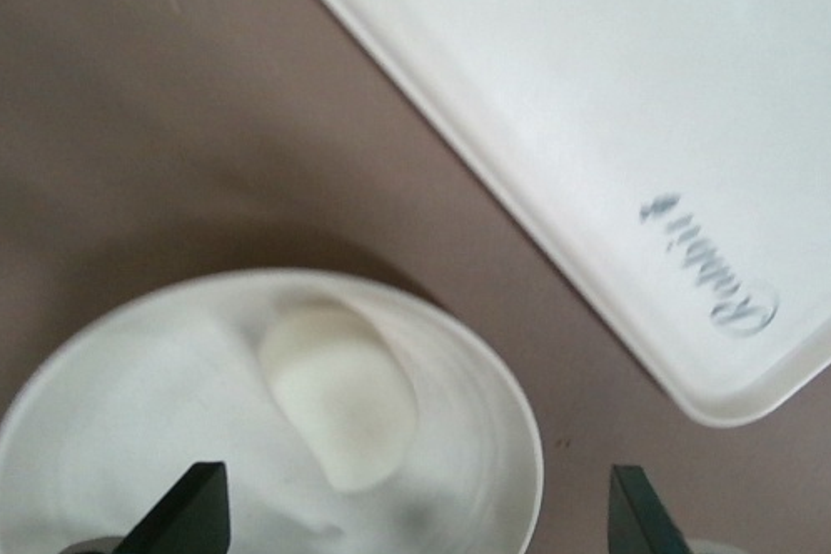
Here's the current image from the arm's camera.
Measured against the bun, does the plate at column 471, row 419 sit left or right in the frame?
Right.
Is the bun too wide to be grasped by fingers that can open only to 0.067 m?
No.
